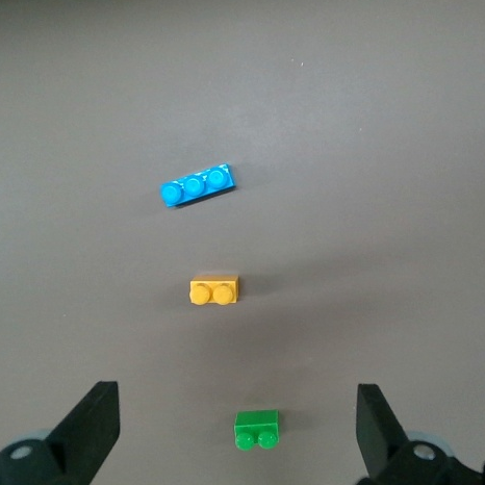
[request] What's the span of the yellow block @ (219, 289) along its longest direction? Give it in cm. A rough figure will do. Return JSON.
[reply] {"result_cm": 6}
